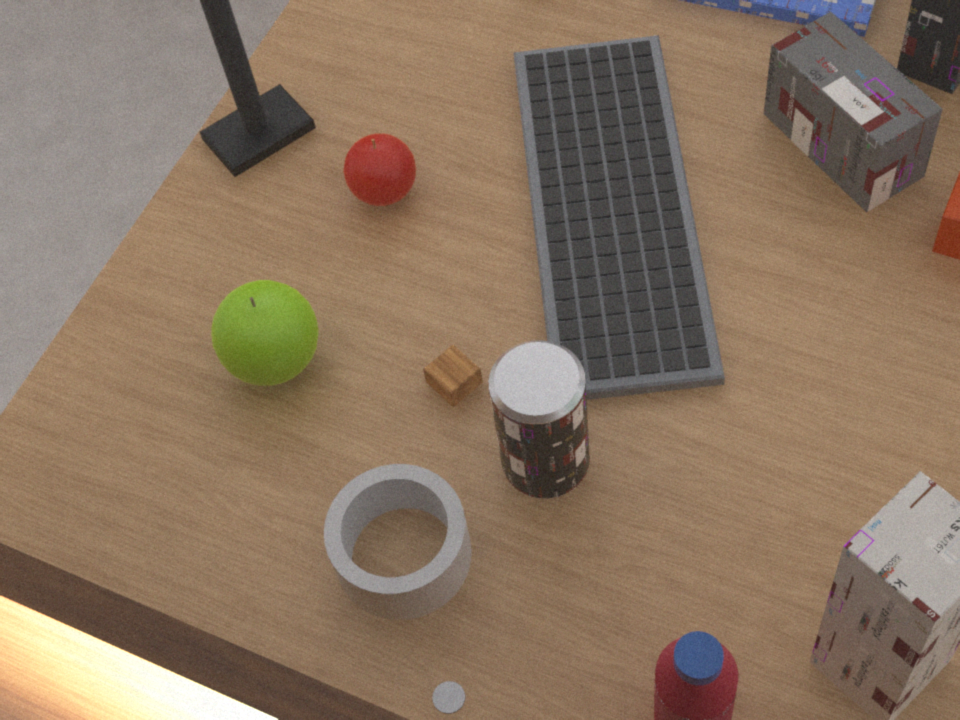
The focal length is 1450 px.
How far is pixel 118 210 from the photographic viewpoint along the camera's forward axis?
7.484 ft

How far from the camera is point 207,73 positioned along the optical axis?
2.420m

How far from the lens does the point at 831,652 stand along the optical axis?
94.3cm

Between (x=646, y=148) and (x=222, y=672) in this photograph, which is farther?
(x=646, y=148)

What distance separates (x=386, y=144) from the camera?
46.90 inches

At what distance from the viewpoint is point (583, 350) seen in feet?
3.665

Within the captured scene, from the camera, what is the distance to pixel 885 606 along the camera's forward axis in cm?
83.3

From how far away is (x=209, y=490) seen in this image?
3.603ft

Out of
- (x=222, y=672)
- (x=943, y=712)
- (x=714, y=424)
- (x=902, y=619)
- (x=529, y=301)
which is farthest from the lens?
(x=529, y=301)

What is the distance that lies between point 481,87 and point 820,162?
1.000 ft

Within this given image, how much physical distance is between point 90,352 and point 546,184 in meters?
0.398

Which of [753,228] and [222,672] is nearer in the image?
[222,672]

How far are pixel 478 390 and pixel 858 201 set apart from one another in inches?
13.77

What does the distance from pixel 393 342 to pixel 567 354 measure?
0.209 meters

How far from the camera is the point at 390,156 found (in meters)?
1.186

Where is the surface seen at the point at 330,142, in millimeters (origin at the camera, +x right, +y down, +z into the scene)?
(-131, -191, 1270)

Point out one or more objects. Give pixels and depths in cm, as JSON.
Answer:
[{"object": "box", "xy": [894, 602], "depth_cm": 82.0}, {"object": "bottle", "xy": [695, 679], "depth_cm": 87.3}]

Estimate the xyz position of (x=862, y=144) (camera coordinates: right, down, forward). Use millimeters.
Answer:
(298, -168, 1129)
